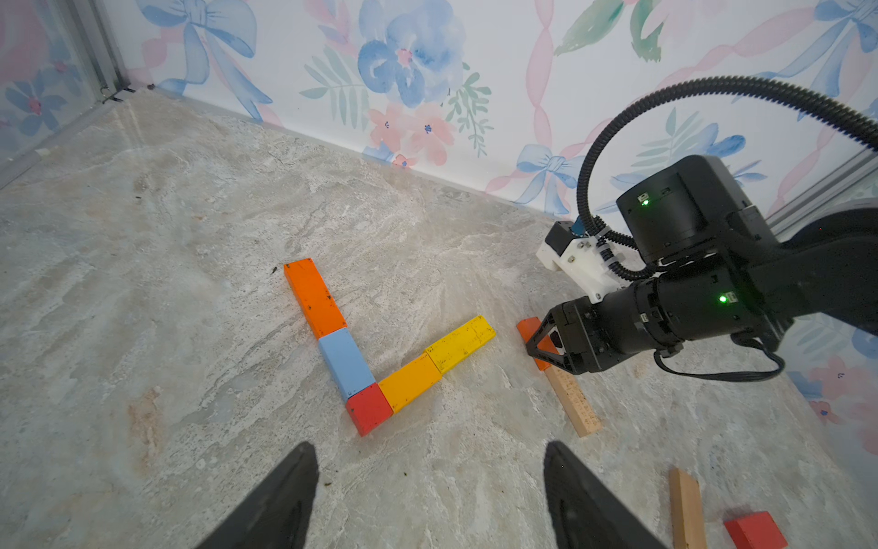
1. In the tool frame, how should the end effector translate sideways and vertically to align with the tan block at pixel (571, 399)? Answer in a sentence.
The in-plane displacement from the gripper axis to the tan block at pixel (571, 399) amounts to 0.156 m to the right and 0.181 m down.
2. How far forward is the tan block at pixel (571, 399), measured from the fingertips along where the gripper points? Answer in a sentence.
Moving straight along its axis, the tool tip reaches the level of the tan block at pixel (571, 399) after 0.189 m.
